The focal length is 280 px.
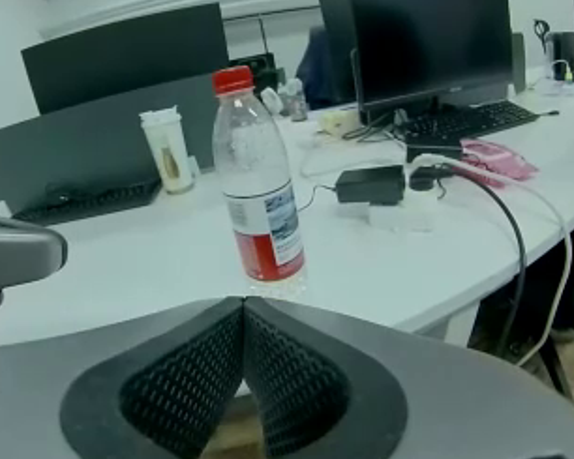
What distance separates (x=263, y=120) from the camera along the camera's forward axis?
0.213 m

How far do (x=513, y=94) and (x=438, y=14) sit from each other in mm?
629

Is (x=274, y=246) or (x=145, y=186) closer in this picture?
(x=274, y=246)

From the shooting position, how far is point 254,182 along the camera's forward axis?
0.732ft

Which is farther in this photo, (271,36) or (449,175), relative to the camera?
(271,36)

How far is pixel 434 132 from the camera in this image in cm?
62.2

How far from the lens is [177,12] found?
600 mm

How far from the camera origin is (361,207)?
1.462ft

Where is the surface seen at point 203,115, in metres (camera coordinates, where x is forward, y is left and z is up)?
(0.638, 0.205, 0.278)

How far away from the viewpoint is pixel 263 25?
2984mm

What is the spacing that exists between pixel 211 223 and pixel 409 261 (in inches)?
12.24

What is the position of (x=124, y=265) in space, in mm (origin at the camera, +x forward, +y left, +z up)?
(392, 239, -62)

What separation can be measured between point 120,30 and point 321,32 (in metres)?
1.044

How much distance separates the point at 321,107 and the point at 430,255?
4.015ft

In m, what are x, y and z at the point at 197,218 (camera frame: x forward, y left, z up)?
(0.501, 0.160, 0.017)

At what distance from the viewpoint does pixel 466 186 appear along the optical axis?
1.429 ft

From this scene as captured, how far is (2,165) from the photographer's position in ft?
1.758

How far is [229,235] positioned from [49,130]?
567mm

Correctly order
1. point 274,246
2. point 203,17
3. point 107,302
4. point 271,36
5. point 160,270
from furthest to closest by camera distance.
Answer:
point 271,36, point 203,17, point 160,270, point 107,302, point 274,246

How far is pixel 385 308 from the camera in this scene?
0.275m

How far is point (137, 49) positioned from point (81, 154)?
0.336 metres

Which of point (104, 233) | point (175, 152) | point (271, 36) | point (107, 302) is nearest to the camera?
point (107, 302)

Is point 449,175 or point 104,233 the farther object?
point 104,233
